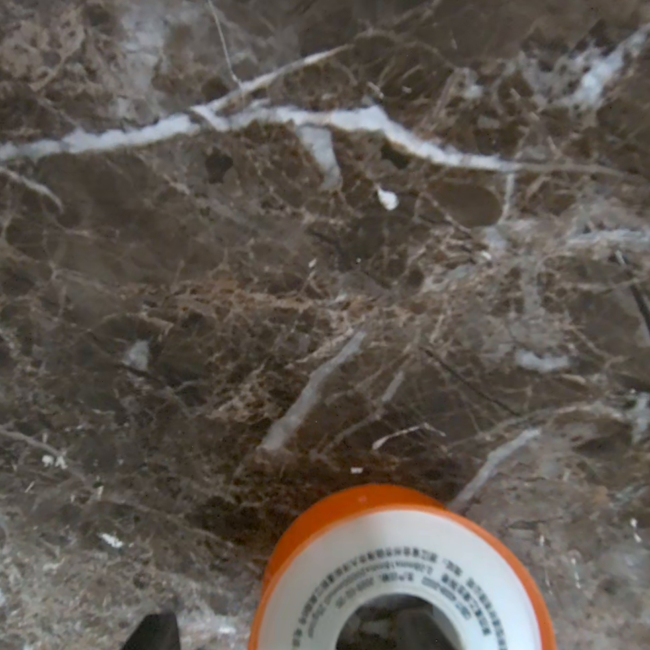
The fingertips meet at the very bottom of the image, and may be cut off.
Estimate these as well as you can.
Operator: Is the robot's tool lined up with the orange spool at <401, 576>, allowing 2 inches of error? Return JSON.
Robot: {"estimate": true}
